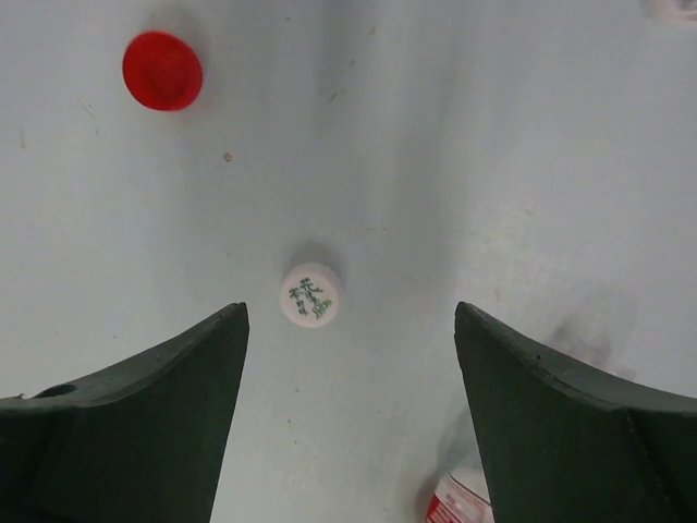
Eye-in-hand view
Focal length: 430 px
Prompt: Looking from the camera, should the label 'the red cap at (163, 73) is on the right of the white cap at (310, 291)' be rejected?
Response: yes

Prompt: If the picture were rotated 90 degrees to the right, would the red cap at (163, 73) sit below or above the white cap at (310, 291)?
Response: above

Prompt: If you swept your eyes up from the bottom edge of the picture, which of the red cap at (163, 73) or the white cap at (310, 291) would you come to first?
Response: the white cap

